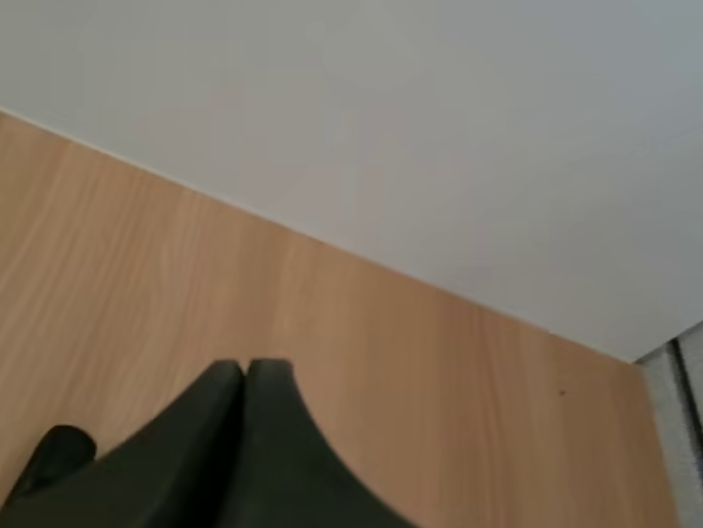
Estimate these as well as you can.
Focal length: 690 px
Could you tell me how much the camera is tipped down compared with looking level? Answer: 46 deg
